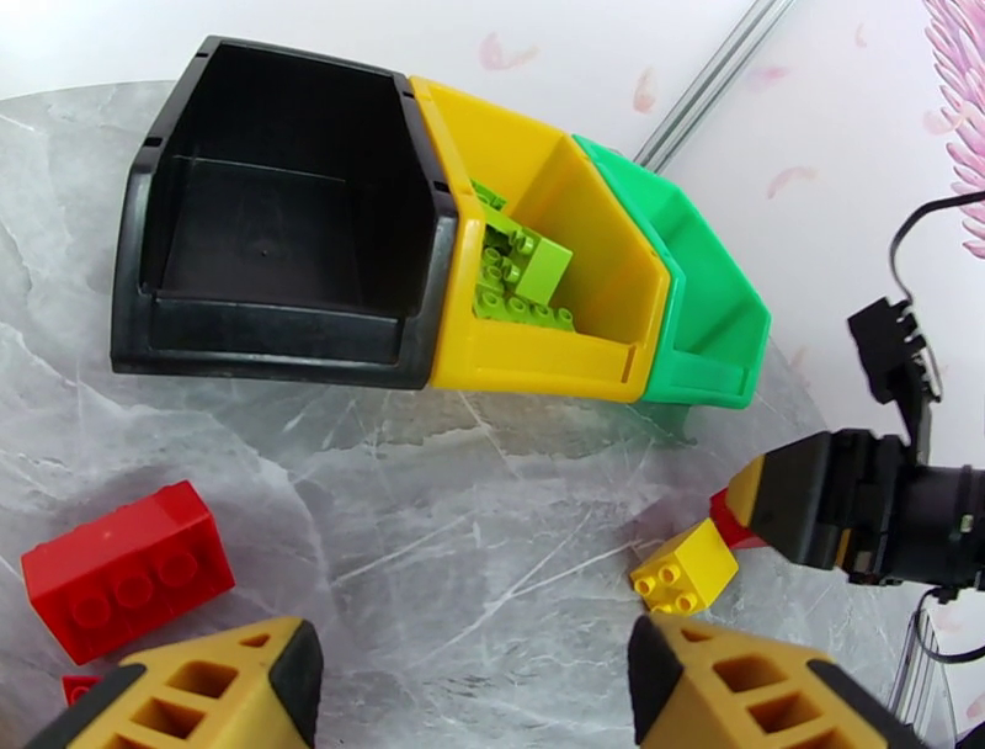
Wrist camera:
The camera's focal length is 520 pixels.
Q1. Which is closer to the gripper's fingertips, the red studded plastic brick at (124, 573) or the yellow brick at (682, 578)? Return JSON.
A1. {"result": "red studded plastic brick"}

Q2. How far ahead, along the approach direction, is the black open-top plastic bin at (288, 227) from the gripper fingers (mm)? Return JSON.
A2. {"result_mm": 201}

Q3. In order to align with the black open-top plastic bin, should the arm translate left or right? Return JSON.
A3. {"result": "left"}

